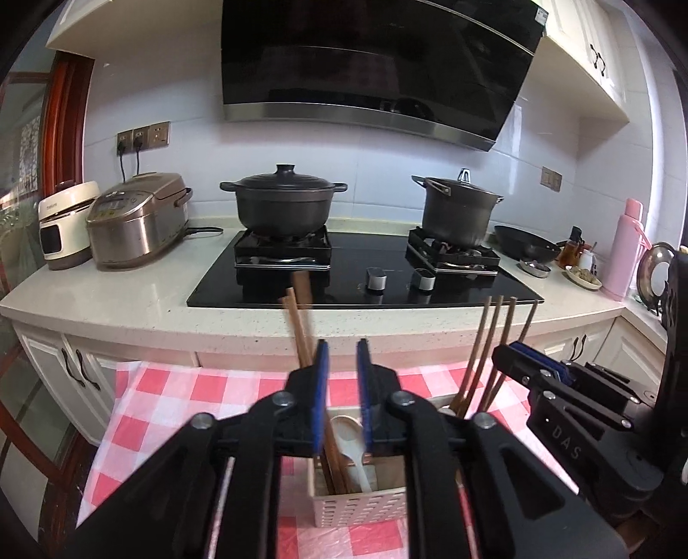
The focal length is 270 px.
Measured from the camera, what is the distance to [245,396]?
367 millimetres

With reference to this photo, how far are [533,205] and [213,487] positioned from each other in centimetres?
139.3

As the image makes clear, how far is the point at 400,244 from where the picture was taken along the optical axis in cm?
80.1

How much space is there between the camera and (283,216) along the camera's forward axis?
20.75 inches

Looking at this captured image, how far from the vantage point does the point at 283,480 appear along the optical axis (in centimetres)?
25.2

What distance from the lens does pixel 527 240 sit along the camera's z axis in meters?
0.937

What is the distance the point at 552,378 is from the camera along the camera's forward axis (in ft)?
0.330

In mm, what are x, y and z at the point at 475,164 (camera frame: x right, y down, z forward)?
(523, -465, 879)

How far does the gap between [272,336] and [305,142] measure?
67.7 cm

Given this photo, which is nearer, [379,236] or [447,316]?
[447,316]

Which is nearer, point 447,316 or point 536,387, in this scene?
point 536,387

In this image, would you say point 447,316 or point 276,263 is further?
point 276,263

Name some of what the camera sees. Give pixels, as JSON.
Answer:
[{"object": "black glass hob", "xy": [366, 275]}]

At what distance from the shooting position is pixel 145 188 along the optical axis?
0.490 meters

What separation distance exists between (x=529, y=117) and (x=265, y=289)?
1.270 meters

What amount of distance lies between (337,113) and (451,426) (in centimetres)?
81.4

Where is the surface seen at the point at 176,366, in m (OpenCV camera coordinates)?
(-0.299, 0.150, 0.393)

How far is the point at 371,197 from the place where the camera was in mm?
897
